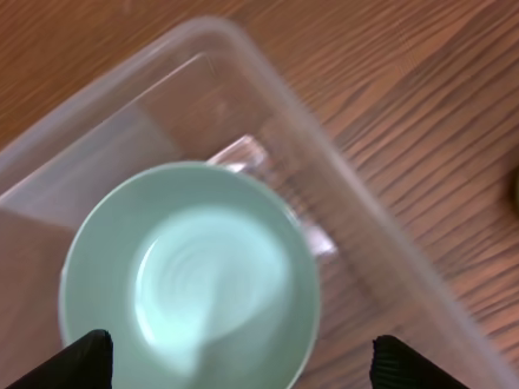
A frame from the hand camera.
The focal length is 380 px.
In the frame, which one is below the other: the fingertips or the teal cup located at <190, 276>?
The fingertips appear below the teal cup located at <190, 276> in the frame.
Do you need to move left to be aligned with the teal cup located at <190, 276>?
Yes.
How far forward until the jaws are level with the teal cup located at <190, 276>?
The teal cup located at <190, 276> is 4.3 inches ahead.
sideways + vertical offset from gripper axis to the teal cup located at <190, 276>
To center the teal cup located at <190, 276> on the tool axis, the gripper moves 1.2 inches to the left and 2.2 inches down.
